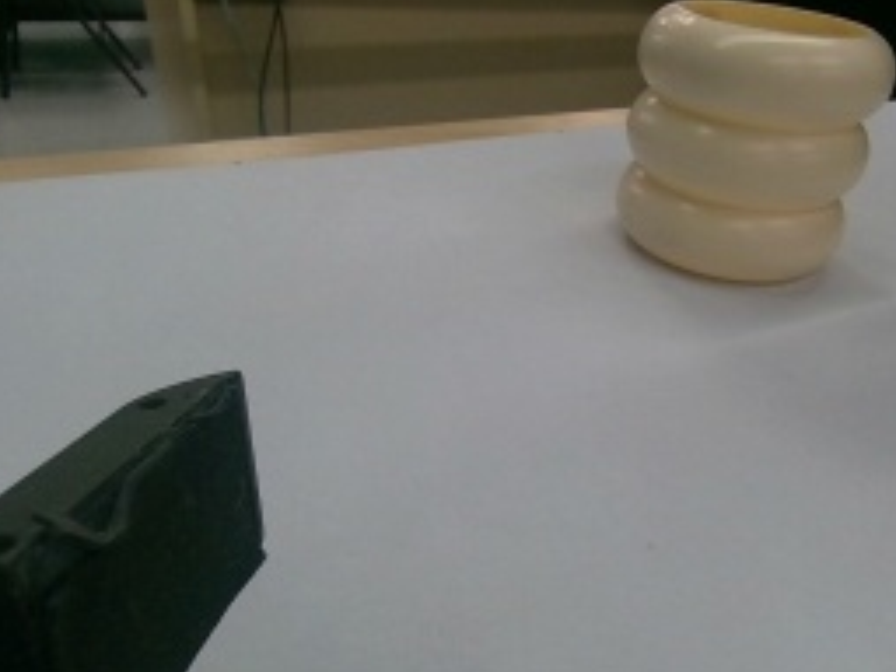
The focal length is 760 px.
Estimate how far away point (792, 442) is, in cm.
24.1
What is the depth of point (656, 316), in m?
0.300
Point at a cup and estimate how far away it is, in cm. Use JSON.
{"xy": [754, 138], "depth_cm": 29.4}
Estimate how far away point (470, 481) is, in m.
0.213
